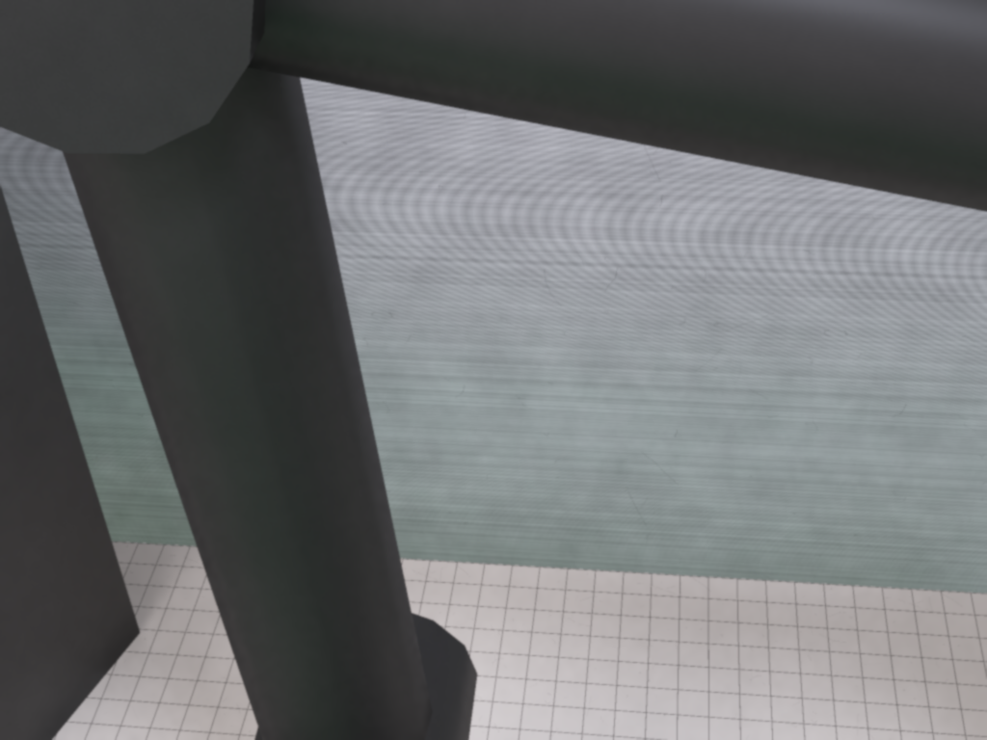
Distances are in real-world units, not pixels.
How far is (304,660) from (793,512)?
727 millimetres

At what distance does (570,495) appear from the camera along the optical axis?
123.7cm

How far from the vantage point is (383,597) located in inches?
22.89

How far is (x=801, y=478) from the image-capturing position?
1191 millimetres

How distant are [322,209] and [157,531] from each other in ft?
3.004

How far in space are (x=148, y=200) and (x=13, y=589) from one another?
0.498m

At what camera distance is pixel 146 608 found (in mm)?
1018

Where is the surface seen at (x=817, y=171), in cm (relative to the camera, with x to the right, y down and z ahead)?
(9.7, -5.9, 41.5)

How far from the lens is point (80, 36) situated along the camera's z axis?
38.1 centimetres

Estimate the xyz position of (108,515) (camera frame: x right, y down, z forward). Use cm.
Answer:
(-36.7, 13.8, 132.6)

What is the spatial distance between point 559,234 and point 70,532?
0.418 meters

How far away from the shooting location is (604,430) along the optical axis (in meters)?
1.182

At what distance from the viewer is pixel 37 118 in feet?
1.311

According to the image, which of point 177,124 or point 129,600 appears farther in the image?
point 129,600

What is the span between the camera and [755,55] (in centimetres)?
38.4

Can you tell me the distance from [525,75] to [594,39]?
0.074 ft

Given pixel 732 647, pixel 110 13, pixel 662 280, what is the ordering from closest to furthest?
pixel 110 13
pixel 732 647
pixel 662 280

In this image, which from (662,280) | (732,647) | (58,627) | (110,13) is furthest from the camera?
(662,280)

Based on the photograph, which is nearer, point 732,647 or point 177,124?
point 177,124

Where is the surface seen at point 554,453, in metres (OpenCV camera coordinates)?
(0.053, 0.072, 1.206)

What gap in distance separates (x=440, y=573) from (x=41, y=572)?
0.292 metres

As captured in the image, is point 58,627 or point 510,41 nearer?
point 510,41

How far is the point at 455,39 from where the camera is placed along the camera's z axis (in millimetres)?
389
